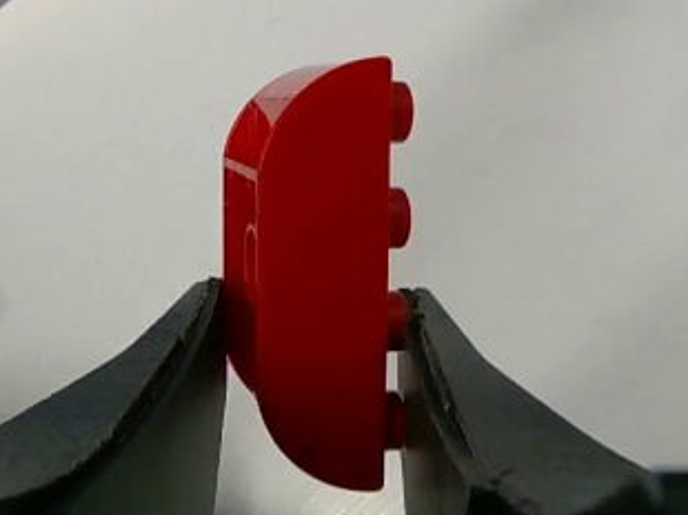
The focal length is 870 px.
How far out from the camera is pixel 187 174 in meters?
0.516

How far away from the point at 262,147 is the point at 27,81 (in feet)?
1.587

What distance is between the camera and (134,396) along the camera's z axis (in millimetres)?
96

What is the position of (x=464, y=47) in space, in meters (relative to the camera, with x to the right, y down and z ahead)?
(0.072, -0.126, 0.514)

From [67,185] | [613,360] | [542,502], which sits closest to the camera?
[542,502]

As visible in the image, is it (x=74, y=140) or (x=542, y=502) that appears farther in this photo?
(x=74, y=140)

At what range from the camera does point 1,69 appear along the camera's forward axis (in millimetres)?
559

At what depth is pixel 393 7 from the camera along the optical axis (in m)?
0.529

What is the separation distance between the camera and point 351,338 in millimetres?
125

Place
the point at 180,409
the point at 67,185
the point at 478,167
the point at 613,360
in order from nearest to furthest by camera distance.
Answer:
the point at 180,409, the point at 613,360, the point at 478,167, the point at 67,185

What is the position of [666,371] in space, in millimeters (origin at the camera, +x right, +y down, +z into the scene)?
(164, 57, 443)

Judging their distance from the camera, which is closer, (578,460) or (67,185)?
(578,460)

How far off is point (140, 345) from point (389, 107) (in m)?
0.046

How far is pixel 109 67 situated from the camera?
54.7 cm

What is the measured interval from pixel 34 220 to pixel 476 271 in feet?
0.866

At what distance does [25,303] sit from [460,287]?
0.822 ft

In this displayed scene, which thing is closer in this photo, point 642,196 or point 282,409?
point 282,409

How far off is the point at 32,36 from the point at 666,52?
39.9 centimetres

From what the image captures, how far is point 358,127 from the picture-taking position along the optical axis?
12.0 centimetres

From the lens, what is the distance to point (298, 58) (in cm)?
52.8

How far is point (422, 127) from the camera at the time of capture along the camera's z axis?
502 mm

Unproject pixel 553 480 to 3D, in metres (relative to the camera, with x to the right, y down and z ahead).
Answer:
(0.017, 0.018, 0.072)

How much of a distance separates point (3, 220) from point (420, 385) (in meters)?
0.466
